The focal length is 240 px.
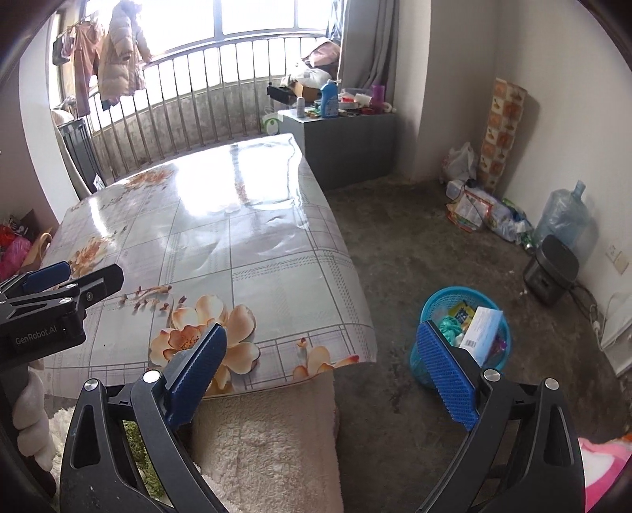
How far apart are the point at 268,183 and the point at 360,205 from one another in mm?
837

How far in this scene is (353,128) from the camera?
1.07 meters

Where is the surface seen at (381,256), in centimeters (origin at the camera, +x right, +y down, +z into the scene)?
(22.2, -1.1, 92.4)

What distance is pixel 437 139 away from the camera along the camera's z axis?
1171mm

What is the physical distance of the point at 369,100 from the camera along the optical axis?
105.3 centimetres

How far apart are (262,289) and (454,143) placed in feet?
4.89

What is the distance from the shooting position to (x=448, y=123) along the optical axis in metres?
1.10

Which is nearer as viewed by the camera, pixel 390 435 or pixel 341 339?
pixel 341 339

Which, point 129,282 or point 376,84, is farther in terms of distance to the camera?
point 376,84

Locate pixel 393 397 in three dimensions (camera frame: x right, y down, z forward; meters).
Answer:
(0.188, 0.372, 0.560)

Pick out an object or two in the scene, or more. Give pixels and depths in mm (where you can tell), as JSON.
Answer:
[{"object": "black cooker", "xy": [553, 268]}, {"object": "grey cabinet", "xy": [339, 145], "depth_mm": 1103}, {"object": "blue mesh trash basket", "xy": [428, 311]}, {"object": "white box", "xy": [482, 329], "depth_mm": 450}, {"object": "water jug", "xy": [565, 213]}]

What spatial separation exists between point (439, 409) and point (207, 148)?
245.3 cm

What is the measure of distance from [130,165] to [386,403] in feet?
9.06

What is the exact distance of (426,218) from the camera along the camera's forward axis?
1104mm

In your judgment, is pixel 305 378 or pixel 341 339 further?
pixel 341 339

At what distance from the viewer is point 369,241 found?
0.98 metres

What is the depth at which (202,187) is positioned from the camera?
392mm

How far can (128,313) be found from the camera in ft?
0.68
